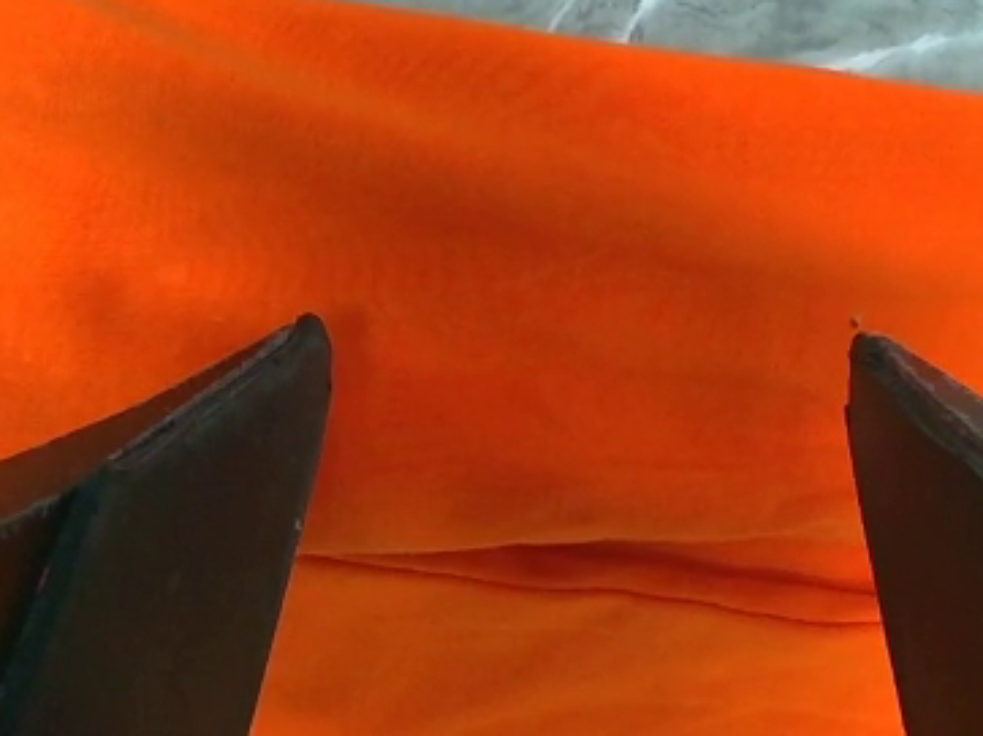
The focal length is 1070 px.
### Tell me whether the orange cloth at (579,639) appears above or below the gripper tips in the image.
below

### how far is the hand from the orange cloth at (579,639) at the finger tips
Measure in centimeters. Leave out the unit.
7.5

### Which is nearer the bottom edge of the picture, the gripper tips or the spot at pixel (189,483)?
the spot at pixel (189,483)

